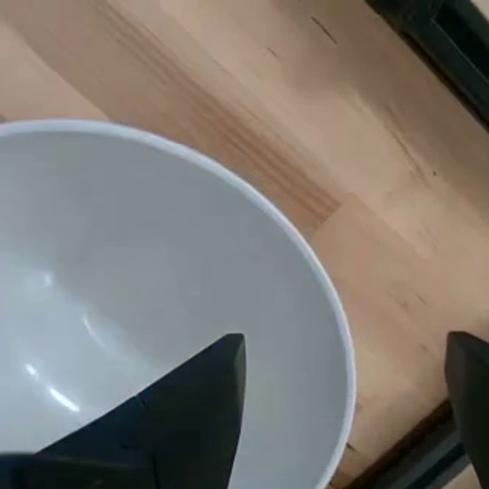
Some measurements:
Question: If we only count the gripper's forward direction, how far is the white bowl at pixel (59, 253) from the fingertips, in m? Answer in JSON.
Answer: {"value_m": 0.079}

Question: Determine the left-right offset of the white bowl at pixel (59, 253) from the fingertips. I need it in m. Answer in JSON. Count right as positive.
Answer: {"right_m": -0.104}

